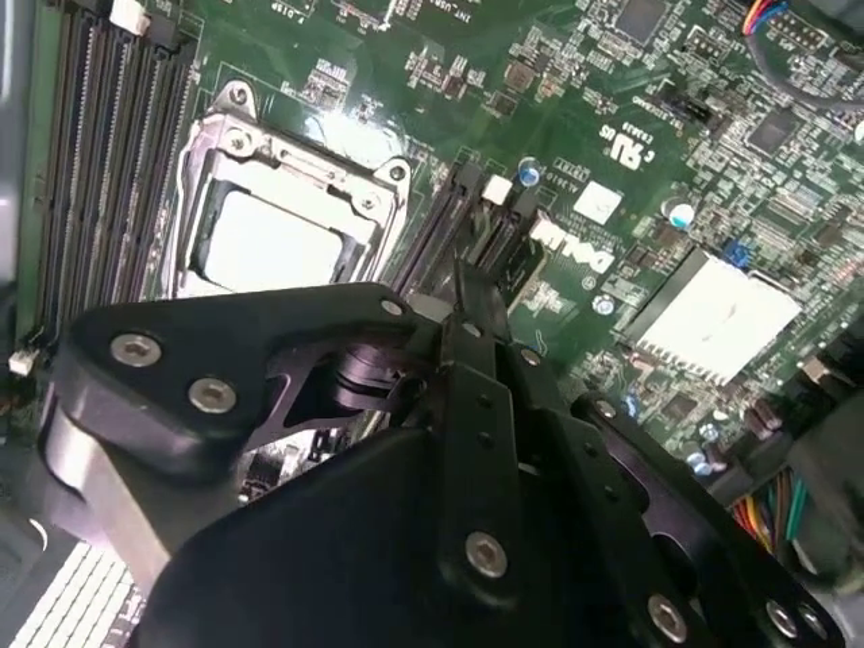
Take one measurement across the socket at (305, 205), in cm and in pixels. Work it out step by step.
Physical size ≈ 7.9 cm
Edge pixels: (180, 188), (406, 219)
Apparent size = √((406 - 180)² + (219 - 188)²) = 228 px
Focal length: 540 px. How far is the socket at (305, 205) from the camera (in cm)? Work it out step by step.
Depth = focal length · physical size / apparent size = 540 · 7.9 / 228 = 18.7 cm
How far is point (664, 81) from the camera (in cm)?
16.4
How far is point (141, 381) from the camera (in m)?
0.070
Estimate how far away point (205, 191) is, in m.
0.183
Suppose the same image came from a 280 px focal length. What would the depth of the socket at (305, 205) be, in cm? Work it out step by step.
Depth = focal length · physical size / apparent size = 280 · 7.9 / 228 = 9.7 cm
